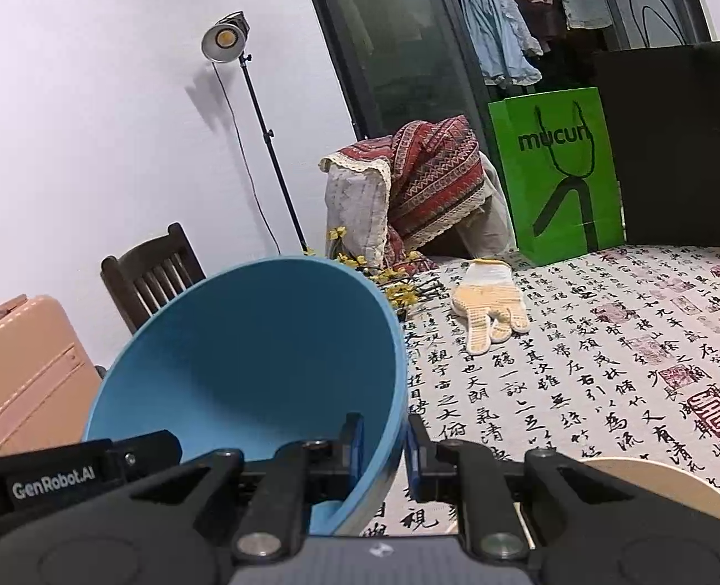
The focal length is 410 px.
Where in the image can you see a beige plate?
(659,486)

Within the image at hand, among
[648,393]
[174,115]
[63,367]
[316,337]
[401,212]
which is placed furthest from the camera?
[174,115]

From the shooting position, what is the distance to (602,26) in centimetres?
214.5

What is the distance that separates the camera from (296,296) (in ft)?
0.604

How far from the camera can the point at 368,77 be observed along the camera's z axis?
190.6cm

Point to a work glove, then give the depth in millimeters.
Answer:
(487, 308), 512 millimeters

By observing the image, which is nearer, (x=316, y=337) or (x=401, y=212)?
(x=316, y=337)

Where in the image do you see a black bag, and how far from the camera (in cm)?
(681, 147), 46.7 cm

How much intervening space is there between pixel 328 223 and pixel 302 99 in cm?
86.0

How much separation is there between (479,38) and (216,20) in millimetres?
1650

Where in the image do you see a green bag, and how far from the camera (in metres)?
(554,175), 0.577 metres

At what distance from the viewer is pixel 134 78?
116.8cm

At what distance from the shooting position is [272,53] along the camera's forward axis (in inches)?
66.51

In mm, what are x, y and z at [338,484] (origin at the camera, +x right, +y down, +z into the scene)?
(-5, 44, 89)

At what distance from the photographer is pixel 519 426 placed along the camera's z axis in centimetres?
32.5

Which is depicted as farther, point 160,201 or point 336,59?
point 336,59

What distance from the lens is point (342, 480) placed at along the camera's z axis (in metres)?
0.089

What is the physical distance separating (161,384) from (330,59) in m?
2.020

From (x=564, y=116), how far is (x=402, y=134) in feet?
2.100

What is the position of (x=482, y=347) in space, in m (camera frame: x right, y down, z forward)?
(0.140, 0.063, 0.458)

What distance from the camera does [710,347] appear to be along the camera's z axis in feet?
1.011
